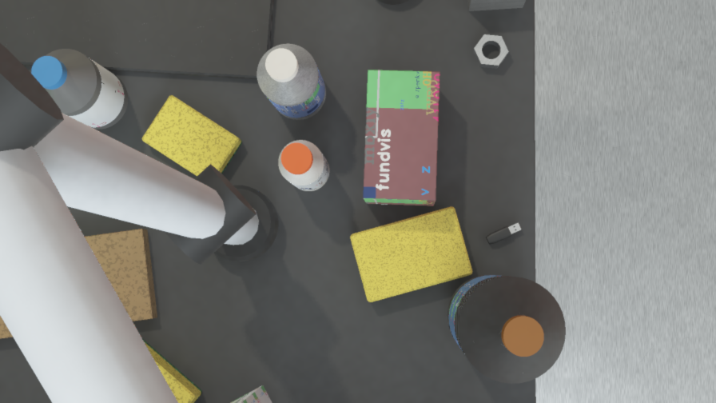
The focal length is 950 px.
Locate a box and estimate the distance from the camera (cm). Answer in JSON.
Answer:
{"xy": [401, 137], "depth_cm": 95.6}

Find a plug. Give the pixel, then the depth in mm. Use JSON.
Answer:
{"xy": [503, 233], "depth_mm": 1014}

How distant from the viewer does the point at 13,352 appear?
3.428 feet

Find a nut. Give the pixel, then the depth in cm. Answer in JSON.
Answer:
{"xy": [495, 42], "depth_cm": 102.8}

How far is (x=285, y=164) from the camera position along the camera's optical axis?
3.032 feet

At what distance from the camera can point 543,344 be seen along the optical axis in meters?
0.746

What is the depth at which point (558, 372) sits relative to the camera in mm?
1832

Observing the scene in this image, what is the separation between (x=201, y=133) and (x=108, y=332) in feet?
2.069

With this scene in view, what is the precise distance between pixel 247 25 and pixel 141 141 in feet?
0.567

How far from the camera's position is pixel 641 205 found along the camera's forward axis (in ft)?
6.057

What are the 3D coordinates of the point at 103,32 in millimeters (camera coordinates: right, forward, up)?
(-281, 1053, 186)

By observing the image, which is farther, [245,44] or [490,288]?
[245,44]

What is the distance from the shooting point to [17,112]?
15.21 inches

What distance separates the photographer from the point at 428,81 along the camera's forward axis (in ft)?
3.145

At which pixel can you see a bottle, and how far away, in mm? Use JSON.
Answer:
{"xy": [81, 88], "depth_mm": 939}

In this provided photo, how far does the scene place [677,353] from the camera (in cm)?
182.3

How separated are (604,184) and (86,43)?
1.125 m

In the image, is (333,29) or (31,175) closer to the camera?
(31,175)

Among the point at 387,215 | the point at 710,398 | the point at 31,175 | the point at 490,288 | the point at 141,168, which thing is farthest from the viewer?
the point at 710,398

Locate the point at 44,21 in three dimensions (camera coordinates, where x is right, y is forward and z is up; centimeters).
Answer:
(-34.8, 105.7, 20.0)

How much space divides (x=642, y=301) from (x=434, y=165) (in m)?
1.025
